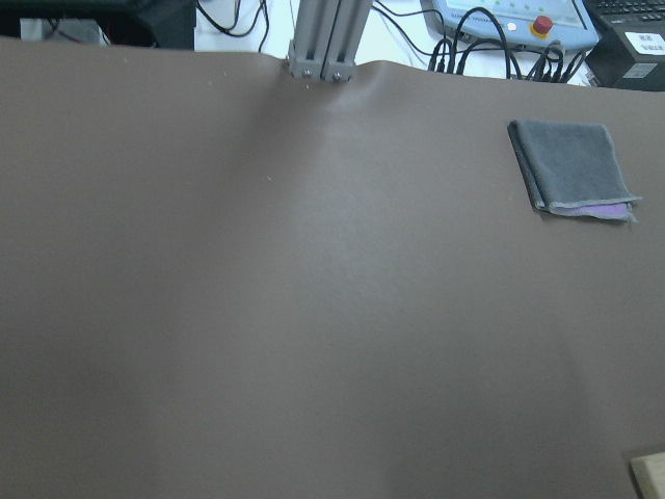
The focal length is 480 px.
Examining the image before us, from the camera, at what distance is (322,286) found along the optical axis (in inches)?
16.19

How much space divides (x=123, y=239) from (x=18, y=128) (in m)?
0.143

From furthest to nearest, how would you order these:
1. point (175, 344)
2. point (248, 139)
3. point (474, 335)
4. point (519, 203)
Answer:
point (519, 203) → point (248, 139) → point (474, 335) → point (175, 344)

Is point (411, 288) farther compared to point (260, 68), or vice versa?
point (260, 68)

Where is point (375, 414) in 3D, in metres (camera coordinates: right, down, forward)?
(0.033, 0.124, 0.371)

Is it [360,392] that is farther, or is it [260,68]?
[260,68]

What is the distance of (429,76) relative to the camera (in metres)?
0.566

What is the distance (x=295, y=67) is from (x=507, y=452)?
0.411 meters

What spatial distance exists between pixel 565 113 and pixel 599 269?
214mm

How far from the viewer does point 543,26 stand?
0.778 m

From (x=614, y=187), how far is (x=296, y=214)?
0.363 metres

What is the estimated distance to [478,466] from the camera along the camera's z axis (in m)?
0.371

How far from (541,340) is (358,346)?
0.566 feet

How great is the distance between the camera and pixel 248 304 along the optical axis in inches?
15.32

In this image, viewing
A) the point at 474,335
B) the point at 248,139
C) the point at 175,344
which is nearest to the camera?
the point at 175,344

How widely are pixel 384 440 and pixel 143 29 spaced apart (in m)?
0.466

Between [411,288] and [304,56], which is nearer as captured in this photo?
[411,288]

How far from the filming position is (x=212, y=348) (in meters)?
0.367

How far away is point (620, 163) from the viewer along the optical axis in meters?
0.573

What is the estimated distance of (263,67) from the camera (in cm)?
51.2

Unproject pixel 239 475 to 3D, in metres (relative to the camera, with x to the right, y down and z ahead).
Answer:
(-0.064, 0.153, 0.331)

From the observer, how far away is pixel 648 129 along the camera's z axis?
2.020ft

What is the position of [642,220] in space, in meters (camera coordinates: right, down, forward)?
(0.344, -0.035, 0.536)
